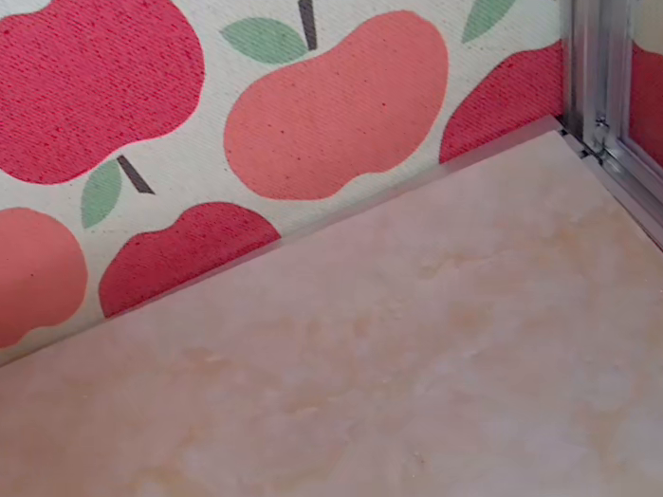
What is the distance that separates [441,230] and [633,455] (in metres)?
0.203

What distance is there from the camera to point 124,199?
1.782ft

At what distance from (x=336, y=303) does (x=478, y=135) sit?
21.2 cm

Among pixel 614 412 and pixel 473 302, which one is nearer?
pixel 614 412

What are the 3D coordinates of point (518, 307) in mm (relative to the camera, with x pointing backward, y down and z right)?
(-472, 40, 119)

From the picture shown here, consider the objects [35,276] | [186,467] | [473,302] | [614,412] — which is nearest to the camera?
[614,412]

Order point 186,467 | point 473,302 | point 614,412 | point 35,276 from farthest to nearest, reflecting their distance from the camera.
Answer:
point 35,276 → point 473,302 → point 186,467 → point 614,412

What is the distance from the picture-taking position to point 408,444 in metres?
0.422

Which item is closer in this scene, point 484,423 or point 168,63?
point 484,423

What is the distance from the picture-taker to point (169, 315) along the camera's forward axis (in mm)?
550

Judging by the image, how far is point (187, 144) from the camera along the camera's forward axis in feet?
1.754

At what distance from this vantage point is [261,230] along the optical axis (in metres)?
0.608

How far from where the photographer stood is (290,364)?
0.484 meters

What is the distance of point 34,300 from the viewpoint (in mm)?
568

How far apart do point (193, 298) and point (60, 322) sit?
15.3 cm

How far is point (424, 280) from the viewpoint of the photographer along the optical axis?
1.662 ft

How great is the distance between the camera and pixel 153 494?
437 mm

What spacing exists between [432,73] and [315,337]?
0.754 ft

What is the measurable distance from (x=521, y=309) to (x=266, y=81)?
9.84 inches

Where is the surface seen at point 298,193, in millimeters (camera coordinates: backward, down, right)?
(-599, -45, -35)

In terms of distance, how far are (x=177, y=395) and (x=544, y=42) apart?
402mm

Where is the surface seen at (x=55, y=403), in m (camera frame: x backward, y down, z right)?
(-0.515, 0.127, -0.242)

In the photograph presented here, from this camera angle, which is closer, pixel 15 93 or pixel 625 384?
pixel 625 384
